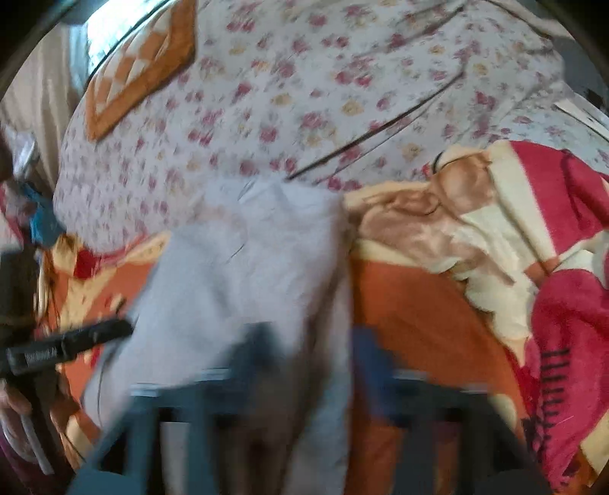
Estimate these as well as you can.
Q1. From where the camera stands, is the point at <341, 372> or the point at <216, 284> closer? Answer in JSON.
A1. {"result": "point at <341, 372>"}

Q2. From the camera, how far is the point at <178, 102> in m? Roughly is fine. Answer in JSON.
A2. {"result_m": 0.30}

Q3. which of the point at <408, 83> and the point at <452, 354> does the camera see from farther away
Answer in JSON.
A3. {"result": "point at <408, 83>"}

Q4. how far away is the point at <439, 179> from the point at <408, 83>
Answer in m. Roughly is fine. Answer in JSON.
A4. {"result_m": 0.15}

